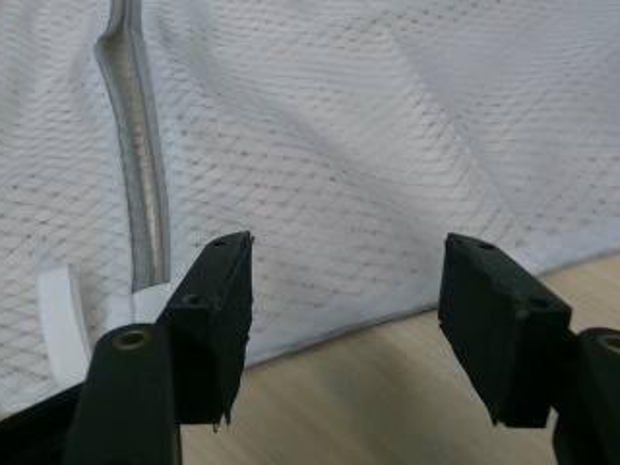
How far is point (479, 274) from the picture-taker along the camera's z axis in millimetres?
81

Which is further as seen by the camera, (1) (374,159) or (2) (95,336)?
(1) (374,159)

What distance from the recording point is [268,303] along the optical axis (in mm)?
138

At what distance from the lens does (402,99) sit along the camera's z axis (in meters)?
0.18

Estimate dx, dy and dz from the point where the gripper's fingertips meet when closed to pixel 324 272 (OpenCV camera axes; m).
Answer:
(-0.003, 0.007, 0.030)

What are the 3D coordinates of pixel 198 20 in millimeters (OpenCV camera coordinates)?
(-55, -105, 207)

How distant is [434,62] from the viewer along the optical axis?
193 millimetres

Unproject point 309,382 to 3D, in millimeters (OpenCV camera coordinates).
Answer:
(0, 45, 127)

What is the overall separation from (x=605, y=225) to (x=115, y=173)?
18.5 centimetres

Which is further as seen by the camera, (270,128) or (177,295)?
(270,128)

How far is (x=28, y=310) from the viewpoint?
0.458 feet

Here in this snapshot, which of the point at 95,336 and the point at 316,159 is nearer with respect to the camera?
the point at 95,336

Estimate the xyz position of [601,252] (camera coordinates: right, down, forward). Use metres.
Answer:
(0.101, 0.007, 0.146)

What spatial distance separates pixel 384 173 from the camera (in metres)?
0.17

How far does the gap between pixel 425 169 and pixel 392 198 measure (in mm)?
21

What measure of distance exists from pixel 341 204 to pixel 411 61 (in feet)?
0.28

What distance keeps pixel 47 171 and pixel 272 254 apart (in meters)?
0.10

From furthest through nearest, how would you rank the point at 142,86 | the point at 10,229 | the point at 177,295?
1. the point at 142,86
2. the point at 10,229
3. the point at 177,295

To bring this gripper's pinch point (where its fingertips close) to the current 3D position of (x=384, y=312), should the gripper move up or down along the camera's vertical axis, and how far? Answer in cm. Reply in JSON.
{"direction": "down", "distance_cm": 1.9}

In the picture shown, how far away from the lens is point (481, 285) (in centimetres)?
8.1

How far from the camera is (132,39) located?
7.39 inches

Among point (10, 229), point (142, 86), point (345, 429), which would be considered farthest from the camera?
point (142, 86)

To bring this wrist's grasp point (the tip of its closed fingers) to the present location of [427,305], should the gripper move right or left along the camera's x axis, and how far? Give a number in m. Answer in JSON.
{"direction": "right", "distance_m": 0.030}

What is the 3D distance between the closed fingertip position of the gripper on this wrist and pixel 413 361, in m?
0.04

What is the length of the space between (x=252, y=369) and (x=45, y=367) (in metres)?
0.07

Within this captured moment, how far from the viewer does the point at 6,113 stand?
0.18m
